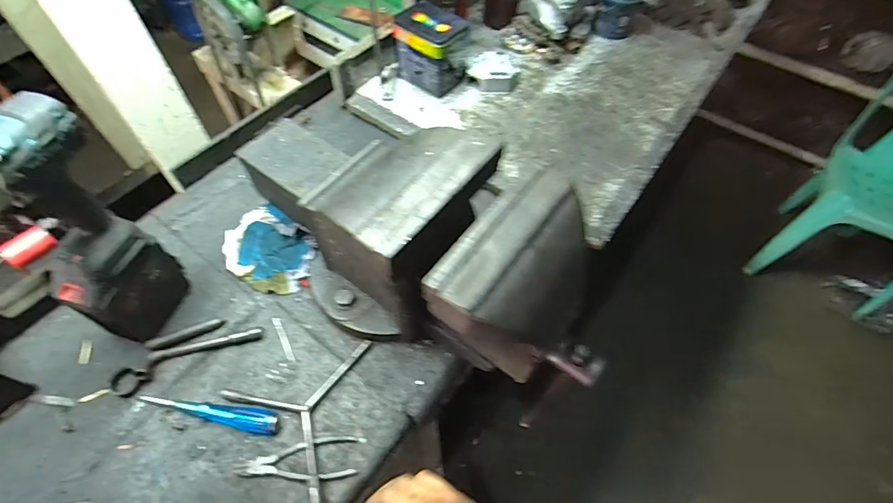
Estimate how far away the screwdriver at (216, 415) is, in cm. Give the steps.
Edge pixels: (139, 400), (278, 423)
Actual size across the view ≈ 18.6 cm
Apparent size = sqrt((278 - 139)^2 + (423 - 400)^2) = 141 px
Focal length ≈ 430 px
Distance = focal length * actual size / apparent size = 430 * 18.6 / 141 = 56.7 cm
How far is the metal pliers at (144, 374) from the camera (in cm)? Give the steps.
Edge pixels: (111, 392), (260, 327)
Actual size across the view ≈ 23.2 cm
Apparent size = sqrt((260 - 111)^2 + (392 - 327)^2) = 163 px
Distance = focal length * actual size / apparent size = 430 * 23.2 / 163 = 61.2 cm
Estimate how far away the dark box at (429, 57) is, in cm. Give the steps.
Edge pixels: (431, 3), (431, 95)
Actual size across the view ≈ 18.5 cm
Apparent size = 95 - 3 = 92 px
Distance = focal length * actual size / apparent size = 430 * 18.5 / 92 = 86.5 cm
